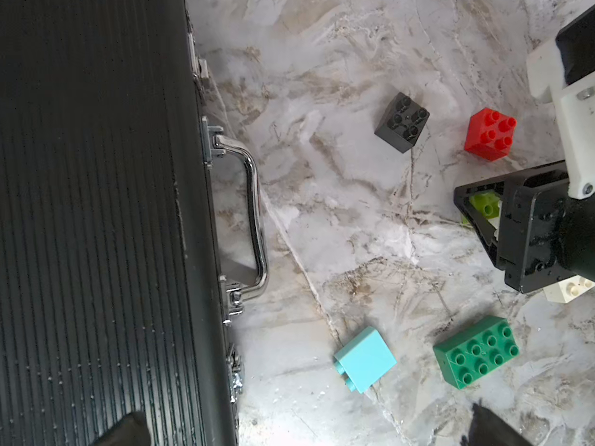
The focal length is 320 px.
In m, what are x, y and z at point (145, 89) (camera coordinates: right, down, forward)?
(-0.089, -0.073, 0.198)

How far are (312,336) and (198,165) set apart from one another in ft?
0.49

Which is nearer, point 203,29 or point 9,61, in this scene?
point 9,61

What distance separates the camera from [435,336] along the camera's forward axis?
0.904 feet

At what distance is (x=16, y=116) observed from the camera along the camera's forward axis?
0.609 feet

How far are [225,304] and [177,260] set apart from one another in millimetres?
47

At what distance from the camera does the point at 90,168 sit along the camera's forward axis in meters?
0.19

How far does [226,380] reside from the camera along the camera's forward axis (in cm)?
19.4

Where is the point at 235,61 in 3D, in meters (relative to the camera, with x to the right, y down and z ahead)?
(-0.050, -0.122, 0.273)

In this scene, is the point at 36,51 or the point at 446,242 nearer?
the point at 36,51

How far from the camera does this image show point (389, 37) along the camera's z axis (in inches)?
11.74

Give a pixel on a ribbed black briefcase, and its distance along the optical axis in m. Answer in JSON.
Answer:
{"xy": [17, 193], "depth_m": 0.181}

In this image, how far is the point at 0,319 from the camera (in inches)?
6.79

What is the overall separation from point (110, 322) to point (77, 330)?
0.054 feet

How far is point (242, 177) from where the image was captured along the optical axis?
26.3 centimetres

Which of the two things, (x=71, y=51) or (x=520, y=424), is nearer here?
(x=71, y=51)

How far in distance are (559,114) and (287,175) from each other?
182mm

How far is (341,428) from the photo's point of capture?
25.5 cm
